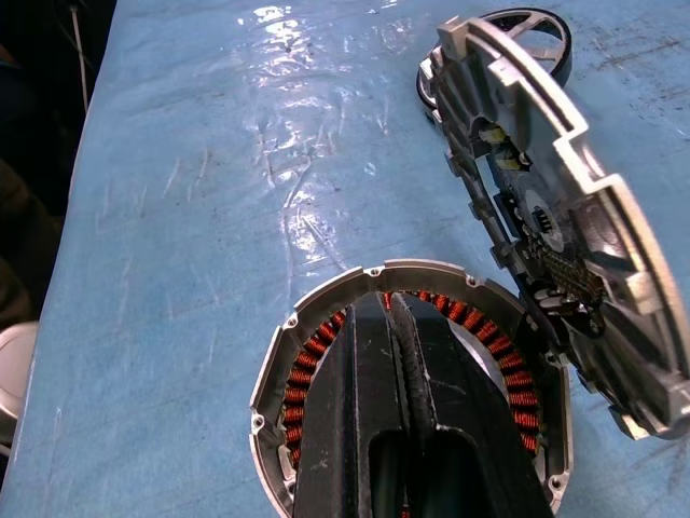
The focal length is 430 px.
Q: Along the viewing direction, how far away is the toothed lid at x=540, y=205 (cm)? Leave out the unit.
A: 8.8
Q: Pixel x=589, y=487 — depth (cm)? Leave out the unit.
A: 13.3
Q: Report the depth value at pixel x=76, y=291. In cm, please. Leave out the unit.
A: 21.9
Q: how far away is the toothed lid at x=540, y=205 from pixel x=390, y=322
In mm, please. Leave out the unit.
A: 40
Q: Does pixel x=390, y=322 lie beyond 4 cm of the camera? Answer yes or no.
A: Yes.
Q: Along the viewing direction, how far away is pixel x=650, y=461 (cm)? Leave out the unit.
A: 13.4
